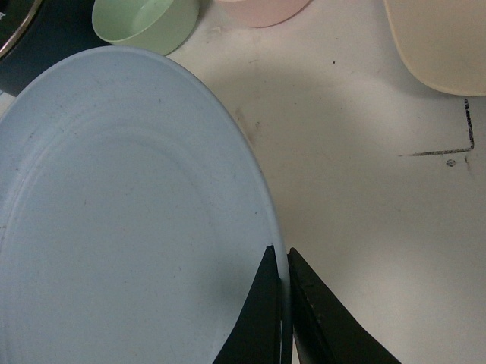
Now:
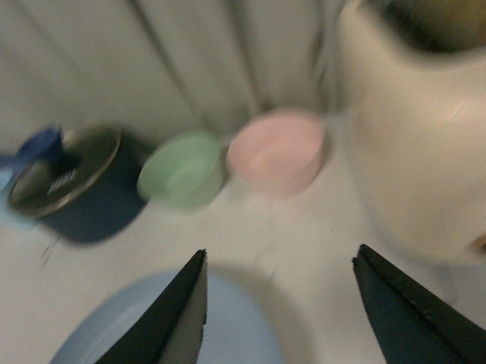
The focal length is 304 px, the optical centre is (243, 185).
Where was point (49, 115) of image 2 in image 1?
out of view
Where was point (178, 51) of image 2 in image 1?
out of view
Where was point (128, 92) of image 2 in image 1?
out of view
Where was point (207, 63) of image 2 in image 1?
out of view
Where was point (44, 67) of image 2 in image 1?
out of view
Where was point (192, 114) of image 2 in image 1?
out of view
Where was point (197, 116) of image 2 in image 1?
out of view
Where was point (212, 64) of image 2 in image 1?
out of view
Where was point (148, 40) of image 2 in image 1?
out of view
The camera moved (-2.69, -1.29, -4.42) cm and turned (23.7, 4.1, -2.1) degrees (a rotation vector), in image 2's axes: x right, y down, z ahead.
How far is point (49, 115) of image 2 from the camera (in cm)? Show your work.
Match in image 1: out of view, so can't triangulate
Depth by eye ~ 44.2 cm
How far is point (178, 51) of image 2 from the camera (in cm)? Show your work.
Match in image 1: out of view, so can't triangulate
Depth by eye ~ 36.1 cm
